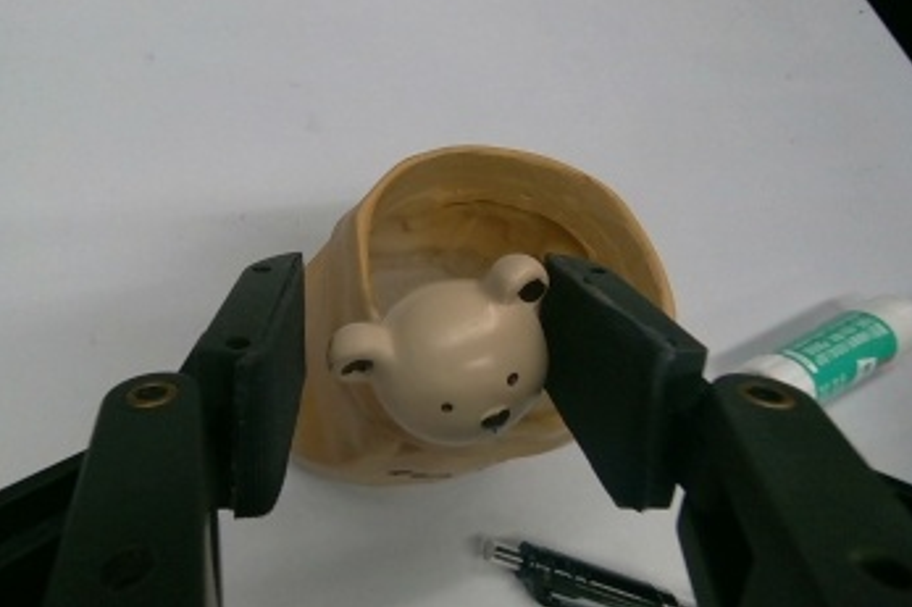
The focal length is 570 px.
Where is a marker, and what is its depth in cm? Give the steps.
Pixel: (831, 358)
Edge pixels: (823, 326), (853, 384)
Span in pixels = √((853 − 823)² + (384 − 326)²) = 65 px
Physical span ≈ 2.4 cm
Depth = focal length × physical span / span in pixels = 570 × 2.4 / 65 = 21.0 cm
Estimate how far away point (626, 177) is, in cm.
25.5
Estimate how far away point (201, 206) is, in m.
0.19
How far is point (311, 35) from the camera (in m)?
0.23
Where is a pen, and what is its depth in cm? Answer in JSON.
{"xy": [566, 582], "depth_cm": 16.8}
